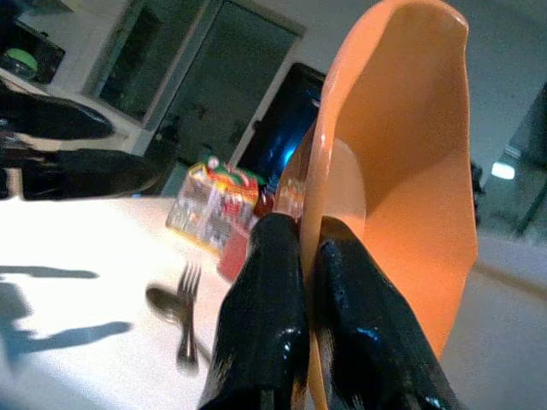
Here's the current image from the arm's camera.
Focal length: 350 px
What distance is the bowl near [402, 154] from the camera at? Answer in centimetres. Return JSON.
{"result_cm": 17.5}
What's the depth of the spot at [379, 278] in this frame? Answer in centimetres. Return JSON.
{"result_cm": 6.6}
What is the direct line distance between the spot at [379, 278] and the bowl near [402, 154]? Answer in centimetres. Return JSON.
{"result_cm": 12.4}
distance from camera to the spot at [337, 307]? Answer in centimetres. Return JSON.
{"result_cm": 6.3}
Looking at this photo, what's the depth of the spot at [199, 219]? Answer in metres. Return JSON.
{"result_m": 0.644}
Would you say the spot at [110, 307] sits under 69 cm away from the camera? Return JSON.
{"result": true}
